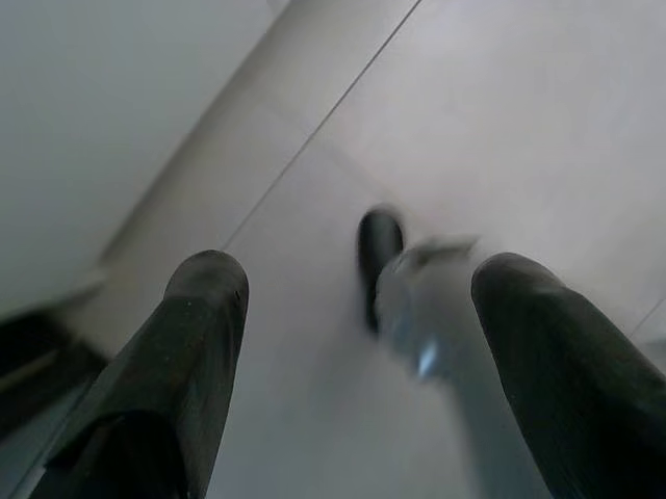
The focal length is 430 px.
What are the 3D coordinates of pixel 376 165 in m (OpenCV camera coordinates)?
(0.057, -0.119, 0.613)

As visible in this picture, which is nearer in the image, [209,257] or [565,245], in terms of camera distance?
[209,257]

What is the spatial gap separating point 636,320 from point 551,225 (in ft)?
0.64

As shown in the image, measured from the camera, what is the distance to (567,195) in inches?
23.82

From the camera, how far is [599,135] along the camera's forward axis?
59.8cm

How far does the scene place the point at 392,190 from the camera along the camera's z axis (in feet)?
2.01

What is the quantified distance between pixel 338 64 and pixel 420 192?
0.710ft

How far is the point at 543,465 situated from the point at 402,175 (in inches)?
21.99

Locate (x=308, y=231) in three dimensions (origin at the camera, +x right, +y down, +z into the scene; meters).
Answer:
(-0.041, -0.025, 0.619)

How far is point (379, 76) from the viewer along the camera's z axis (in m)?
0.60

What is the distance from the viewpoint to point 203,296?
7.5 cm

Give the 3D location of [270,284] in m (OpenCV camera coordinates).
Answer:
(-0.097, 0.053, 0.623)

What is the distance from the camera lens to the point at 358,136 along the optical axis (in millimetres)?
611

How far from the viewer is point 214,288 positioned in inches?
3.17

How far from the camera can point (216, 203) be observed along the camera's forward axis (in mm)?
621

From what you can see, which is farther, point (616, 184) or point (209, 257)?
point (616, 184)

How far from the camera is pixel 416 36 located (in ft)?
1.96

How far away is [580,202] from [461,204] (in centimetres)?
16.9

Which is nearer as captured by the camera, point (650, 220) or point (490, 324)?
point (490, 324)

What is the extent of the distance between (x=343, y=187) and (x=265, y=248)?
0.14 metres

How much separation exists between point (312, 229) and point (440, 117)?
24.3 centimetres
